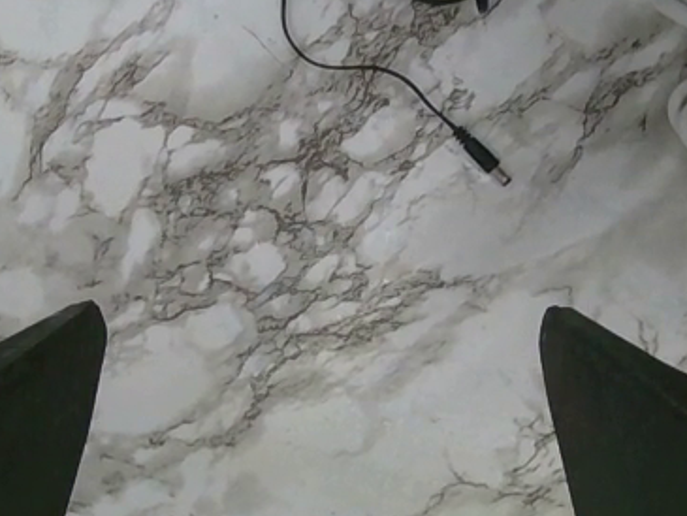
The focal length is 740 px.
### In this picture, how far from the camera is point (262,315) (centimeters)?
39.3 centimeters.

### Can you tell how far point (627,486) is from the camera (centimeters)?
10.4 centimeters.

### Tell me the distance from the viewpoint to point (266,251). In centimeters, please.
38.9 centimeters.

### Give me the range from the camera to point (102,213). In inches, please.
16.2 inches.

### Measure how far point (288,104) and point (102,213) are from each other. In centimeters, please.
12.3 centimeters.

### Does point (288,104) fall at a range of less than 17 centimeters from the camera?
No.

